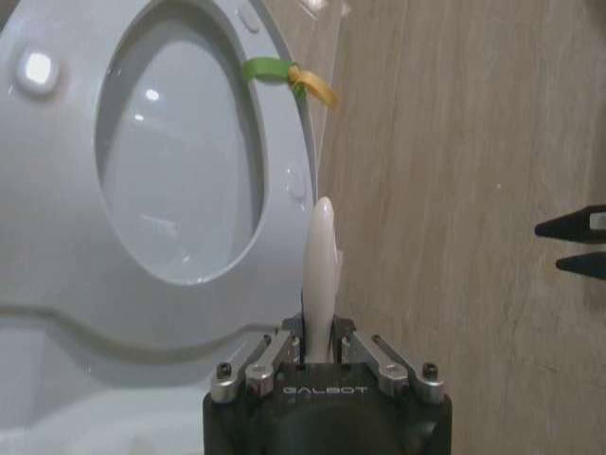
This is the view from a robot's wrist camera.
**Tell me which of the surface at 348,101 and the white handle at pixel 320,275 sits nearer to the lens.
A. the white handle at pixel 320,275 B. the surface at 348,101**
A. the white handle at pixel 320,275

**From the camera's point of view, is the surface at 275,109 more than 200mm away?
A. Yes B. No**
A. Yes

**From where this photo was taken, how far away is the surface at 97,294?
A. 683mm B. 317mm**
B. 317mm

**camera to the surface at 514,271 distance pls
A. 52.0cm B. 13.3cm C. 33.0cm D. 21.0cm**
A. 52.0cm

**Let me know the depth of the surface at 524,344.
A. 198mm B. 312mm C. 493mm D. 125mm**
C. 493mm

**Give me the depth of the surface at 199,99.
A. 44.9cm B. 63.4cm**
A. 44.9cm

